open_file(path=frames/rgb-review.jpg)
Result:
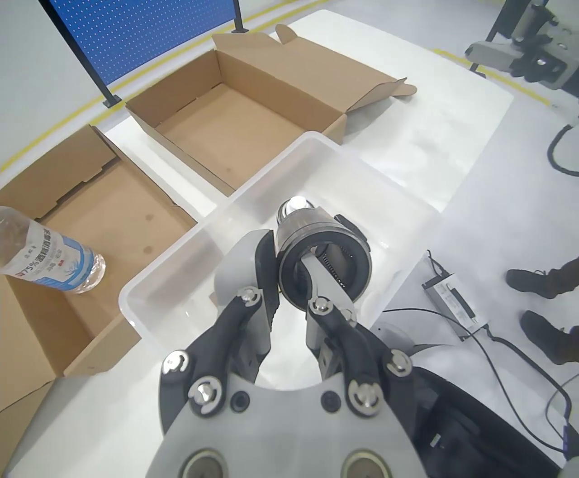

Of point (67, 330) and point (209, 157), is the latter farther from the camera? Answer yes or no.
Yes
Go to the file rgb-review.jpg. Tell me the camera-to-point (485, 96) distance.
About 45.2 cm
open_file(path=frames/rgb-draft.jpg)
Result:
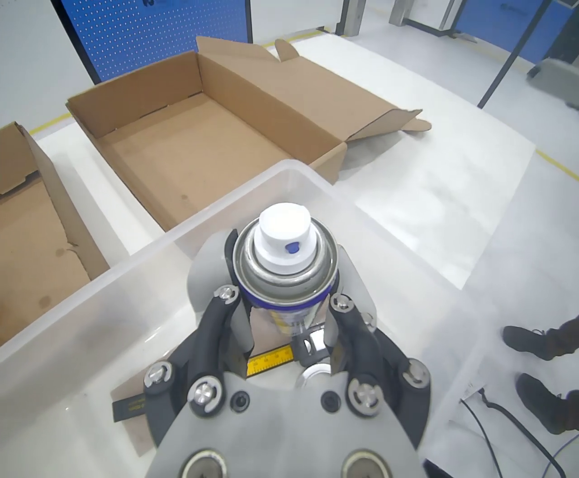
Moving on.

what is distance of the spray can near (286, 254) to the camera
About 8.9 cm
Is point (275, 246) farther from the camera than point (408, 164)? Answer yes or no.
No
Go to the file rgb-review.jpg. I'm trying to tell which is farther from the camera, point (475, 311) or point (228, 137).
Point (475, 311)
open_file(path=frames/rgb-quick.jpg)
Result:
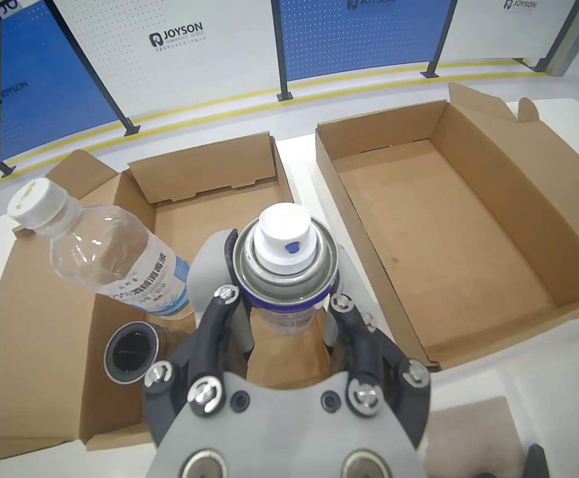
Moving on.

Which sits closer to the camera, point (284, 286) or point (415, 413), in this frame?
Point (415, 413)
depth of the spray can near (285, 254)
About 8.9 cm
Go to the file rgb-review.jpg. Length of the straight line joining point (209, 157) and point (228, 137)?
About 5.7 cm
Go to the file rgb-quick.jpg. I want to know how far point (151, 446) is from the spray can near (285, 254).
About 26.1 cm
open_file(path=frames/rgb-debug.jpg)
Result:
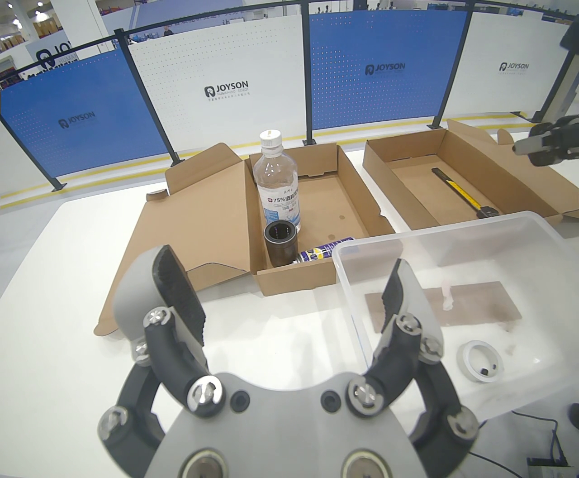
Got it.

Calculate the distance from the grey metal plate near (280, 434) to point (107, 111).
About 284.7 cm
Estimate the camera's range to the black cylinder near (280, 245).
About 31.7 cm
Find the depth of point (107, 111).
About 192.1 cm
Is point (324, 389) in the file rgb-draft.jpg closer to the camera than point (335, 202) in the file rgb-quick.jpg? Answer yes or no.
Yes
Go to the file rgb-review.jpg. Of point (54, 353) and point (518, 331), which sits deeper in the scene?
Point (518, 331)
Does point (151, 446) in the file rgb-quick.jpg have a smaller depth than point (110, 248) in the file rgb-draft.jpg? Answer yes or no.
Yes
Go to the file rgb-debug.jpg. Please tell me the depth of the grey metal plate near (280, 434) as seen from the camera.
About 5.4 cm
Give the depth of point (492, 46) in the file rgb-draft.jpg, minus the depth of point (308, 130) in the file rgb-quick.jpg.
128.8 cm
